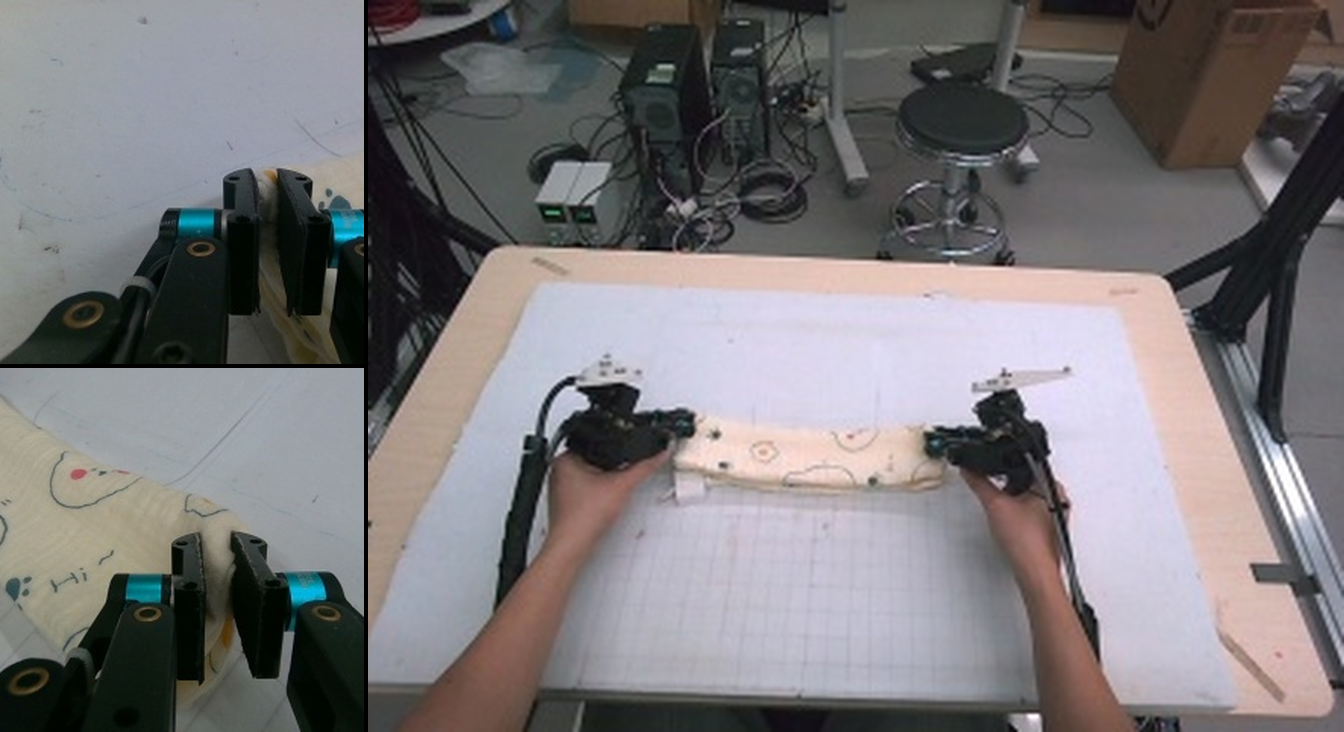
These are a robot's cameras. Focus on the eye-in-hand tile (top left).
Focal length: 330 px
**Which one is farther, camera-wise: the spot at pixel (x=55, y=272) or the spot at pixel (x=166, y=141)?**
Measured from the camera, the farther of the spot at pixel (x=55, y=272) and the spot at pixel (x=166, y=141) is the spot at pixel (x=166, y=141).

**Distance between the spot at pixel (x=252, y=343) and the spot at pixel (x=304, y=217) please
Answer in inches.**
The distance from the spot at pixel (x=252, y=343) to the spot at pixel (x=304, y=217) is 2.0 inches.

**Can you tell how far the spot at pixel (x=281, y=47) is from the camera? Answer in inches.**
Seen from the camera, the spot at pixel (x=281, y=47) lies at a depth of 7.9 inches.

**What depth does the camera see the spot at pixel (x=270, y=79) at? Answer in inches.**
The camera sees the spot at pixel (x=270, y=79) at a depth of 7.2 inches.

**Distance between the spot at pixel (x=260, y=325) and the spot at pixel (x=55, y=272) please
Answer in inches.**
A straight line from the spot at pixel (x=260, y=325) to the spot at pixel (x=55, y=272) would be 2.8 inches long.

